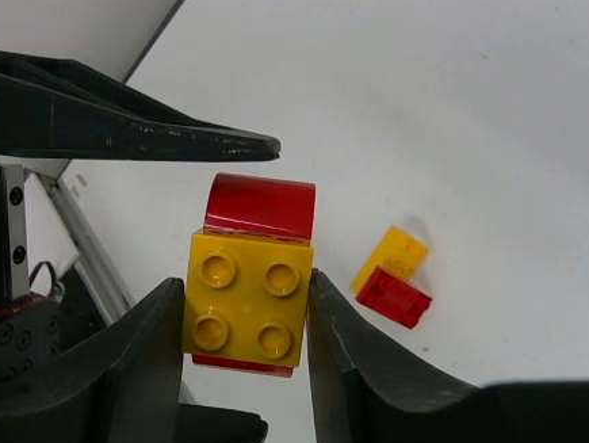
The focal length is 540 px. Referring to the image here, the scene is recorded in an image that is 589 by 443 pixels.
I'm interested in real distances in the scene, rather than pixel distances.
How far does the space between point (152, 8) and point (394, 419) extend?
82.4 centimetres

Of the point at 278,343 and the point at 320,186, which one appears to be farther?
the point at 320,186

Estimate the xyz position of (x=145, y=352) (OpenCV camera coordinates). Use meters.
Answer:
(-0.027, 0.024, 0.095)

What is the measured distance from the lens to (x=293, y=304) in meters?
0.136

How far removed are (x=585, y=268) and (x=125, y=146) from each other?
36.3 centimetres

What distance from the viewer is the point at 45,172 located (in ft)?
2.588

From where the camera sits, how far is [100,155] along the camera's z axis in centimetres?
12.6

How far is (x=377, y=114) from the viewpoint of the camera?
50.7cm

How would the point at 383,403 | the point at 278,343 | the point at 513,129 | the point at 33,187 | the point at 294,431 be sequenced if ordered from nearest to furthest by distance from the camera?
the point at 383,403 < the point at 278,343 < the point at 513,129 < the point at 294,431 < the point at 33,187

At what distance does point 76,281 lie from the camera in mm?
667

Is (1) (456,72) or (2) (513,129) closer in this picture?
(2) (513,129)

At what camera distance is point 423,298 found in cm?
43.1

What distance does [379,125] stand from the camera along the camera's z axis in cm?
50.2

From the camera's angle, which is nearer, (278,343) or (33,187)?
(278,343)

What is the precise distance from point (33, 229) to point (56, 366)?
74.1 centimetres

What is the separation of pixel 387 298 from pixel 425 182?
4.42 inches

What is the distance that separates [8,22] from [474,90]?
22.40 inches

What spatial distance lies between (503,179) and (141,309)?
38.0 cm

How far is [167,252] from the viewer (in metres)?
0.606

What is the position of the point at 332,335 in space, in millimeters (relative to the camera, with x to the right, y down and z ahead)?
(7, 21, 99)

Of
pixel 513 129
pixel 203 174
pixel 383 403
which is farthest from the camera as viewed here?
pixel 203 174

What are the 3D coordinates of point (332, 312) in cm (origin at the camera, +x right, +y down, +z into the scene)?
(0.8, 1.9, 11.2)

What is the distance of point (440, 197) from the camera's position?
0.456 metres
